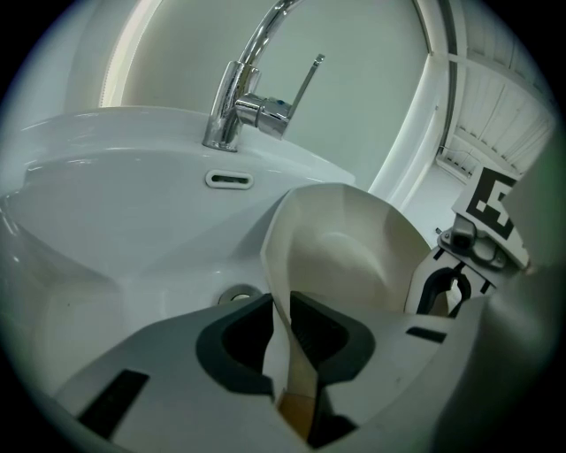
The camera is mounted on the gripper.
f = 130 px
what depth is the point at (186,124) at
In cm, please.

Approx. 13 cm.

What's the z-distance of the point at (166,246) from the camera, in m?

Approx. 0.11 m.

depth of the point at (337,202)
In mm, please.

Approx. 251 mm.

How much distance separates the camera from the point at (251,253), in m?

Approx. 0.19 m.

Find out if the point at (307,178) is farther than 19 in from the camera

Nope.

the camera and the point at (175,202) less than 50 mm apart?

Nope.

